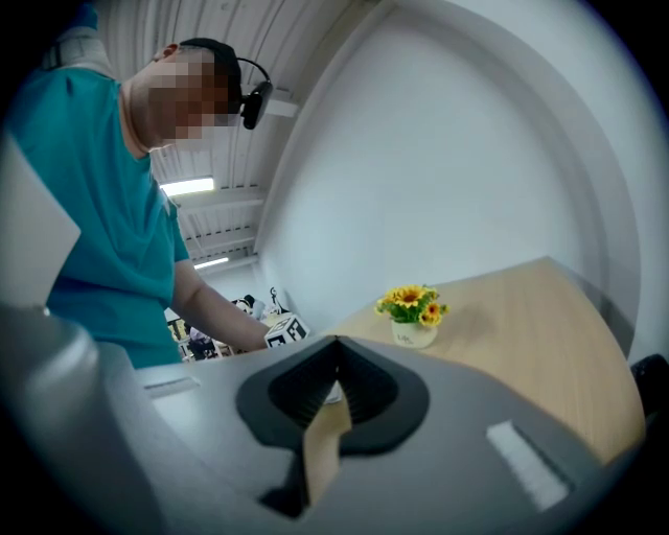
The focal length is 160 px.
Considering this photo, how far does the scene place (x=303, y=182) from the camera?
1.61 metres

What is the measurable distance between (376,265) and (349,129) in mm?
1084

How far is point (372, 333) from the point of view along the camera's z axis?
57.7 centimetres

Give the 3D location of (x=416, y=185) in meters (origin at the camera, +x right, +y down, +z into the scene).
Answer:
(0.461, -0.443, 0.794)

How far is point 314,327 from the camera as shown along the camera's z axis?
2447 mm

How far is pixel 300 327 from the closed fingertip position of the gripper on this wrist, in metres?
0.27

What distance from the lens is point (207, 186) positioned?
127.2 centimetres

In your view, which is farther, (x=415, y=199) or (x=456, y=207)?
(x=415, y=199)

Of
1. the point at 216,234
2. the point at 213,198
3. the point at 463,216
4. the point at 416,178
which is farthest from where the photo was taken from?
the point at 216,234

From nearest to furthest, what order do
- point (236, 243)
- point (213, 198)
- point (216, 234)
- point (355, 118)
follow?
point (355, 118), point (213, 198), point (216, 234), point (236, 243)

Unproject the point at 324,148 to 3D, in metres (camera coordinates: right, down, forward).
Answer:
(-0.102, -1.030, 1.244)

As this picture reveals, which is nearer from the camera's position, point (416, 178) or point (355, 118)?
point (416, 178)

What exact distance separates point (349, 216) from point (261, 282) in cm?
393.0

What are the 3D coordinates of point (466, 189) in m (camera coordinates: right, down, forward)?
(0.637, -0.357, 0.599)

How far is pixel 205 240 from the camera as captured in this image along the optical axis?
2.97 m

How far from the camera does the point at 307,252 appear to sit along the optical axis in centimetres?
193.0

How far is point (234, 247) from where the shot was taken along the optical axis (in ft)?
13.40

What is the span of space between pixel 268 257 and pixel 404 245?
3044 mm

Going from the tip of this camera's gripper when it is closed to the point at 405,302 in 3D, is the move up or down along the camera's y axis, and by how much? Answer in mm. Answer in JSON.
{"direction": "down", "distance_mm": 49}

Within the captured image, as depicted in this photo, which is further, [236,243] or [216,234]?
[236,243]

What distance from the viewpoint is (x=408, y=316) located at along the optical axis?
0.39 meters

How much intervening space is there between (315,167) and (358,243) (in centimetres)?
88.0

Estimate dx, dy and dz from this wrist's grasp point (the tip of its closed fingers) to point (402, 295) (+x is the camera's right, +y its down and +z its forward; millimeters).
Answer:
(191, 36, 302)

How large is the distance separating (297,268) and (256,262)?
9.040ft

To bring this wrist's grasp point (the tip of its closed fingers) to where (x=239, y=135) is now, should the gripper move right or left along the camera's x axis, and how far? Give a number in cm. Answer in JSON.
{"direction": "left", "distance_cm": 113.5}

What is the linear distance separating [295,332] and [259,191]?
272.9 cm

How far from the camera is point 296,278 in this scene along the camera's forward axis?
242.6 centimetres
